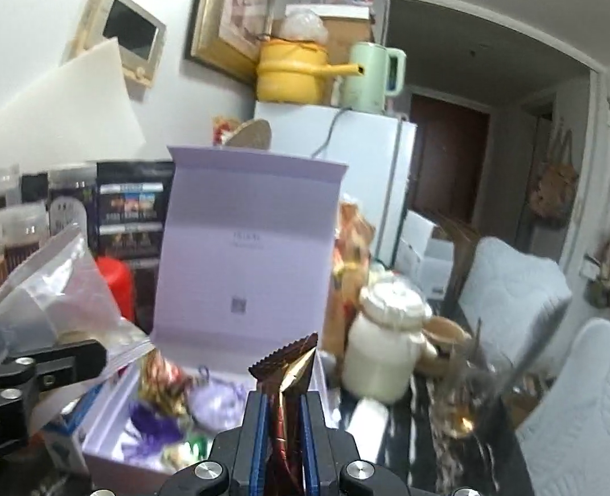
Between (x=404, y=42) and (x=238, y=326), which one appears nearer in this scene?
(x=238, y=326)

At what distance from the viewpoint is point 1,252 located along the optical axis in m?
0.222

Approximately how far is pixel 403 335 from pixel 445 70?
3053 millimetres

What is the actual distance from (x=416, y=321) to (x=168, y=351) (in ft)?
1.056

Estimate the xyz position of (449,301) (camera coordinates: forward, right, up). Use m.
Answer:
(0.886, 0.394, -0.133)

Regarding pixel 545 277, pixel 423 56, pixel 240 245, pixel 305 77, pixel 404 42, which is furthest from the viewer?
pixel 423 56

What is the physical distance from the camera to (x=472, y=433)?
15.08 inches

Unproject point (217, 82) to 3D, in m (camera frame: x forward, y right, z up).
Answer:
(0.952, -0.251, 0.508)

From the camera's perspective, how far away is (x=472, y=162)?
3.564 metres

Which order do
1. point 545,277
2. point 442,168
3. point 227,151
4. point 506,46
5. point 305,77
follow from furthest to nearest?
point 442,168
point 506,46
point 305,77
point 545,277
point 227,151

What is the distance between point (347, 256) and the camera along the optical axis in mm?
467

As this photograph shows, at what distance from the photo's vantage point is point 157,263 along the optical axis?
44.7cm

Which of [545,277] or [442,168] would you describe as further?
[442,168]

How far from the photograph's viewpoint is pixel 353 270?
442 mm

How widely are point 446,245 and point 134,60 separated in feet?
2.645

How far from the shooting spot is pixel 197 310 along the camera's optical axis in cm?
43.1

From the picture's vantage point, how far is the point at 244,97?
3.866ft

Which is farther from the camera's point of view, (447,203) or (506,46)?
(447,203)

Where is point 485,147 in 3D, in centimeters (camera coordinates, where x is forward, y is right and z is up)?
(347.4, 201.6, 119.5)

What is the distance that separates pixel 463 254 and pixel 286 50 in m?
0.810

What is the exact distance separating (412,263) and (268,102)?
0.668 m

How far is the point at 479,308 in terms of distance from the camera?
30.88 inches

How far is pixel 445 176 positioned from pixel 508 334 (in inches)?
135.51
